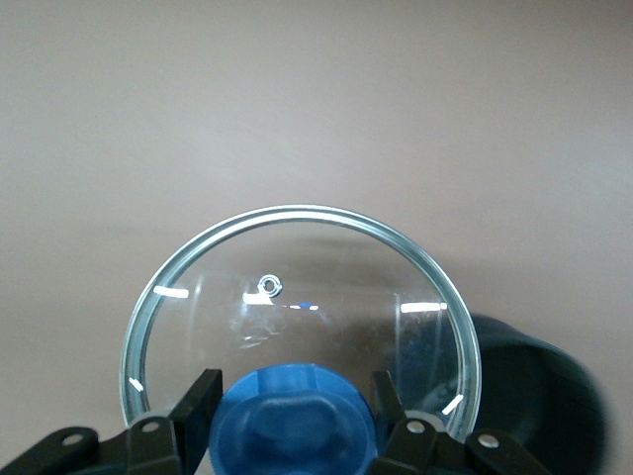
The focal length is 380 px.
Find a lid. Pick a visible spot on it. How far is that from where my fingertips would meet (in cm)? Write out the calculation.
Where the fingertips would meet: at (295, 386), depth ≈ 16.4 cm
Lid: at (321, 264), depth ≈ 32.0 cm
Ahead = object depth - fingertip depth = 32.0 - 16.4 = 15.6 cm
Right of the fingertips ≈ 1.2 cm
Down from the fingertips ≈ -4.3 cm
Distance = √(ahead² + right² + down²) = √(15.6² + 1.2² + (-4.3)²) = 16.2 cm
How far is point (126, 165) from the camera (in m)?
0.350
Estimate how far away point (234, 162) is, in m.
0.350
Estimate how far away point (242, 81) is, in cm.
34.4
